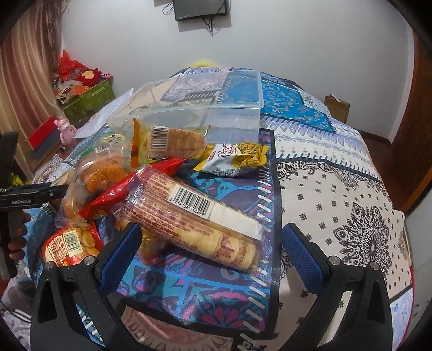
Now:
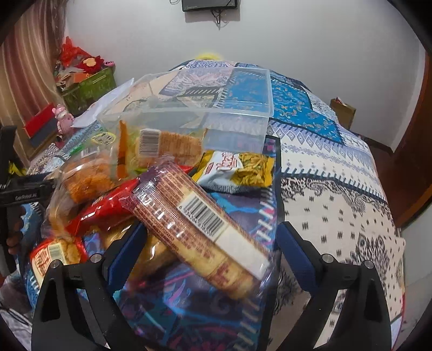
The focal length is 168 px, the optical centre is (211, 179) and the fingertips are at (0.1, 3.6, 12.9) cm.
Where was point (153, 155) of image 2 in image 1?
[162, 149]
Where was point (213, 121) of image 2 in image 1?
[212, 121]
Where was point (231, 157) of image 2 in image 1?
[230, 146]
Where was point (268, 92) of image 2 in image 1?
[258, 91]
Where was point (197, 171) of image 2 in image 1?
[201, 161]
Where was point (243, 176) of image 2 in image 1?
[242, 160]
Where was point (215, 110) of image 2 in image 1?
[213, 111]
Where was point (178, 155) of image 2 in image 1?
[184, 149]
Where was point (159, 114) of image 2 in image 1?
[165, 115]
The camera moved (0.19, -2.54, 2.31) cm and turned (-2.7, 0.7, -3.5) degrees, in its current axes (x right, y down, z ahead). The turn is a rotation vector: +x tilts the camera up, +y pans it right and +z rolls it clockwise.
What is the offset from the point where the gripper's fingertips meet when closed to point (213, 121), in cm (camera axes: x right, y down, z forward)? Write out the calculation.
Match in image 1: (212, 121)
Lens distortion: too large to triangulate
Estimated depth ≈ 17.7 cm
Right of the camera ≈ 0.3 cm
Down from the camera ≈ -6.3 cm
Offset = (right, down, depth) − fingertips = (0.3, -6.3, 17.7) − (0.1, 3.6, 12.9) = (0.2, -9.9, 4.8) cm
Between the fingers? no
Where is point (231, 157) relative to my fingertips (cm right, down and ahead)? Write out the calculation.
Match in image 1: (230, 146)
Lens distortion: small
Corrected for the turn = (230, 146) rotated by (2.7, -0.7, 3.5) degrees = (230, 139)
Shift in y = 139 − 157 = -18 px
Pixels from centre = 139 − 179 = -40 px
Depth = (focal length × move down − pixels from centre × move ahead) / shift = (168 × (-2.54) − (-40) × 2.31) / (-18) = (-426.72 − (-92.4)) / (-18) = -334.32 / (-18) = 18.6 cm
Right of the camera = (x − centre x) × depth / focal length = (231 − 211) × 18.6 / 168 = 2.2 cm
Down from the camera = (y − centre y) × depth / focal length = (157 − 179) × 18.6 / 168 = -2.4 cm
Offset = (right, down, depth) − fingertips = (2.2, -2.4, 18.6) − (0.1, 3.6, 12.9) = (2.1, -6.0, 5.7) cm
Between the fingers? no
